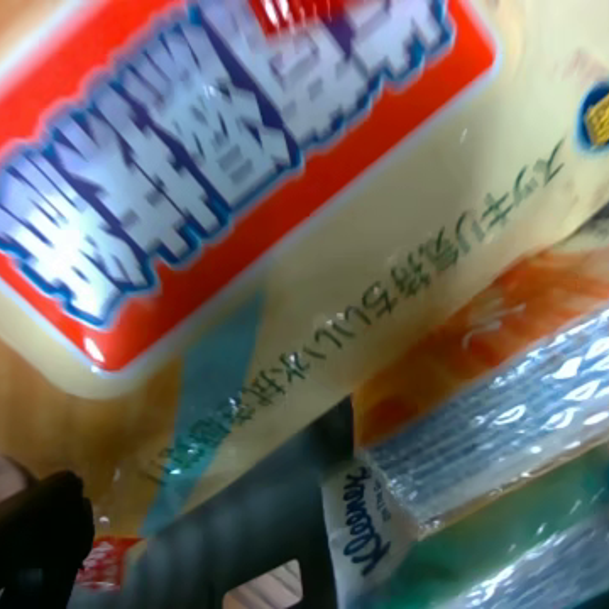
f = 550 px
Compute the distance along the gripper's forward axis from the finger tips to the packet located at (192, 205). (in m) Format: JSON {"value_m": 0.016}
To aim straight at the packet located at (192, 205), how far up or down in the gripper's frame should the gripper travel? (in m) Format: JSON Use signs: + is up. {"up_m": 0.048}
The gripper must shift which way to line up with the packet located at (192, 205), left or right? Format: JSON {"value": "left"}
